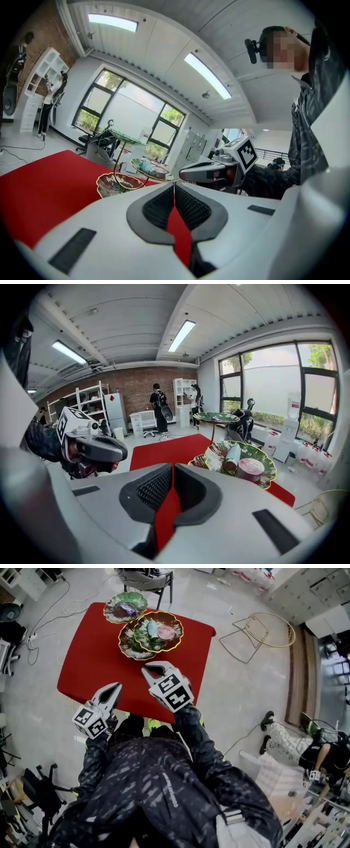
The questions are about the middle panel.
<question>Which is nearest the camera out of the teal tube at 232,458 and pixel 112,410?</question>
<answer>The teal tube at 232,458.</answer>
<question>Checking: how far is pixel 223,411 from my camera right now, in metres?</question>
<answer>3.06 metres.</answer>
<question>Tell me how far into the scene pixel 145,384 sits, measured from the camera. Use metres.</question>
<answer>3.03 metres.</answer>
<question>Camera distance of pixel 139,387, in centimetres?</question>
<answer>299 centimetres.</answer>
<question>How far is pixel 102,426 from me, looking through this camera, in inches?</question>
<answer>90 inches.</answer>
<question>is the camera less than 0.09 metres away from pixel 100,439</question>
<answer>No.</answer>
